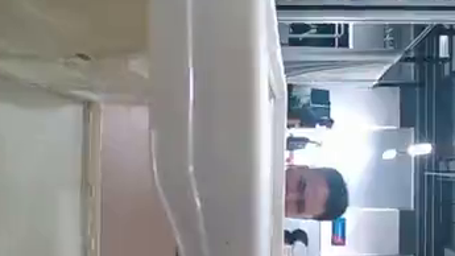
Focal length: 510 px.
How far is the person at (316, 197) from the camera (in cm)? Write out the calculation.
Real size ≈ 16.2 cm
Endpoints: (316, 168), (316, 219)
Apparent size = 219 − 168 = 51 px
Distance from the camera = focal length × real size / apparent size = 510 × 16.2 / 51 = 162.0 cm
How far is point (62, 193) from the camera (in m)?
0.478
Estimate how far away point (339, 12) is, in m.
1.132
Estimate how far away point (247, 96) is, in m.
0.117
